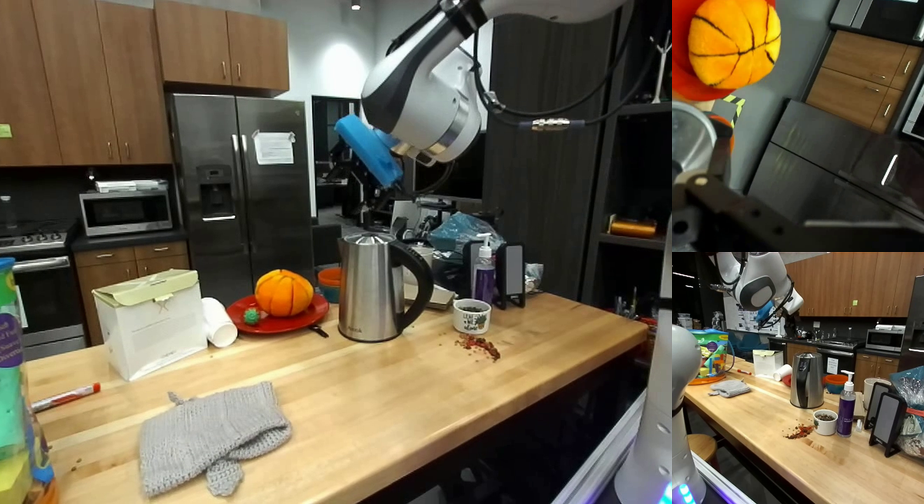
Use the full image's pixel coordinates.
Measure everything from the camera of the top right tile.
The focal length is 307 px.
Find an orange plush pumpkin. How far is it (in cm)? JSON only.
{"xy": [735, 38], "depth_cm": 39.8}
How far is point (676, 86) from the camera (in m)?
0.443
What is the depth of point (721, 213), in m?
0.095
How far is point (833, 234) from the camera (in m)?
0.093
